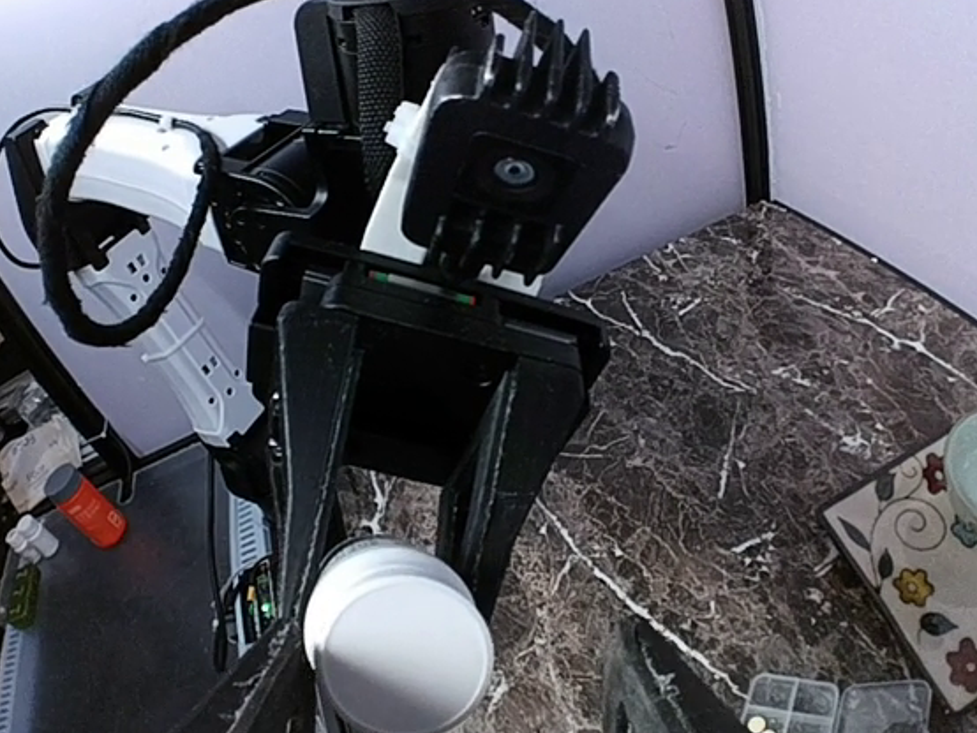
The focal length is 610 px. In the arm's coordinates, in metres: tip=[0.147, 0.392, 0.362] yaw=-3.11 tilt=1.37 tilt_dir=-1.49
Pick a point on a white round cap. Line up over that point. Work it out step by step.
White round cap: at (404, 656)
Going straight down, the gripper lands at: (458, 647)
Error right in the picture ≈ -0.005 m
Error up in the picture ≈ -0.006 m
Picture right, in the arm's axes = (cos(yaw), sin(yaw)) = (cos(-3.11), sin(-3.11)) = (-1.000, -0.032)
Picture up, in the arm's axes = (-sin(yaw), cos(yaw)) = (0.032, -1.000)
Move = error right × picture right + error up × picture up = -0.005 × (-1.000, -0.032) + (-0.006) × (0.032, -1.000) = (0.005, 0.006) m
New position = tip + move = (0.147, 0.392) + (0.005, 0.006) = (0.152, 0.398) m
Length of the move = √(0.005² + 0.006²) = 0.008 m
Lined up already (within 0.02 m)? 0.008 < 0.02, so yes
